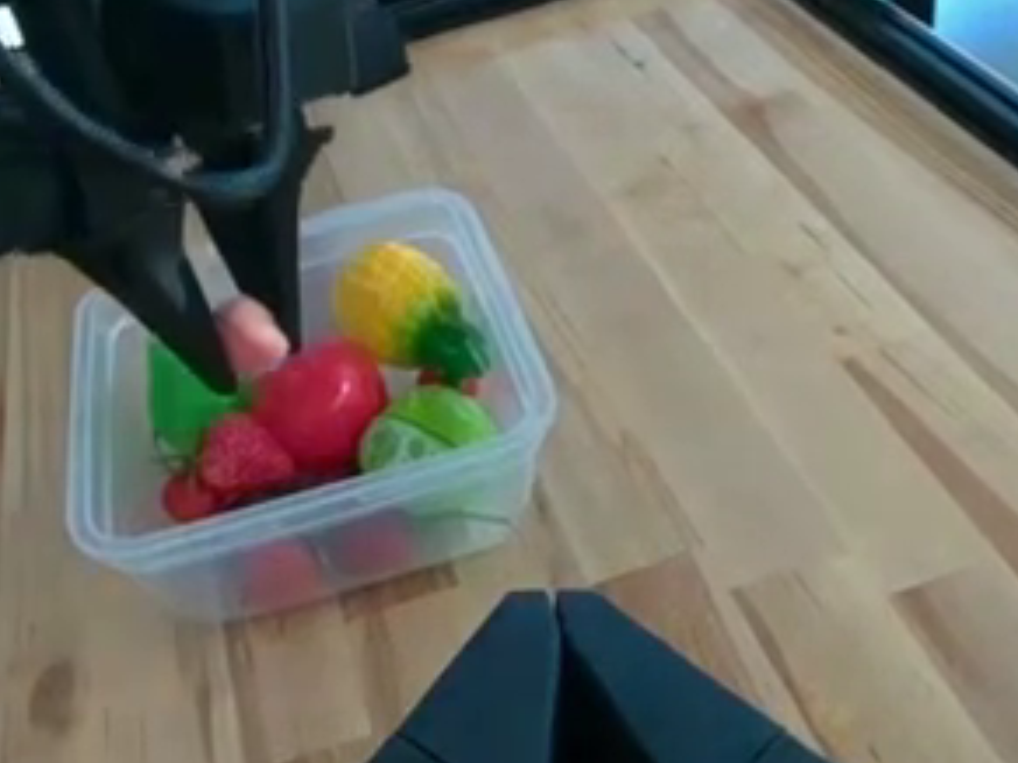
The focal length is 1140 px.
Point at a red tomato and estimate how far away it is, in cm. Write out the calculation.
Location: (320, 400)
Edges: (281, 446), (370, 357)
Span in pixels = sqrt((370 - 281)^2 + (446 - 357)^2) = 126 px
True span ≈ 4.9 cm
Distance = focal length * true span / span in pixels = 1140 * 4.9 / 126 = 44.3 cm
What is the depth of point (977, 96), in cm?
56.1
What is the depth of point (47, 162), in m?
0.307
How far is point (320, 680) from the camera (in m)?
0.390
